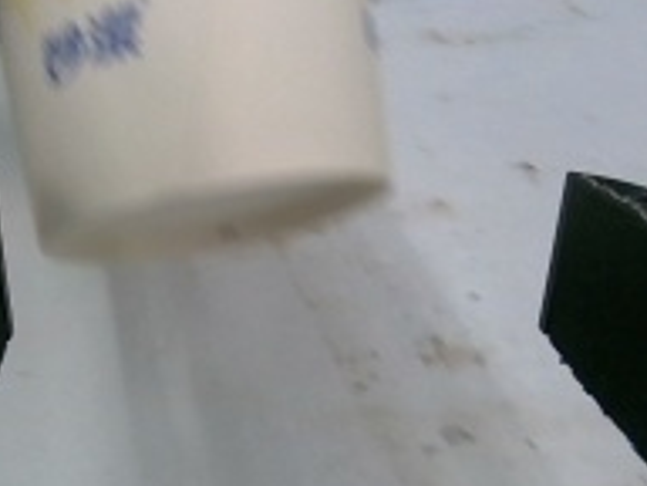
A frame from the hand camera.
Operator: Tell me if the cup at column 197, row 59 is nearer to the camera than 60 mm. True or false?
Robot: False.
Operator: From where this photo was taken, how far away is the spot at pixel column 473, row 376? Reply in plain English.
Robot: 235 mm or so.
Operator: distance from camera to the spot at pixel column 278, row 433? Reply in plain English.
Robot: About 210 mm from the camera.
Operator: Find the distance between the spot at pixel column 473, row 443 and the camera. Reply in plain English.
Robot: 216 mm.
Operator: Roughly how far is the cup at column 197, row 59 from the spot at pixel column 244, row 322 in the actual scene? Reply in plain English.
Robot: I get 161 mm.
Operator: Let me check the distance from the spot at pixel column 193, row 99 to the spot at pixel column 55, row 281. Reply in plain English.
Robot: It's about 178 mm.
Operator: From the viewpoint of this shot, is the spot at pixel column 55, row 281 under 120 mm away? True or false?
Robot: False.
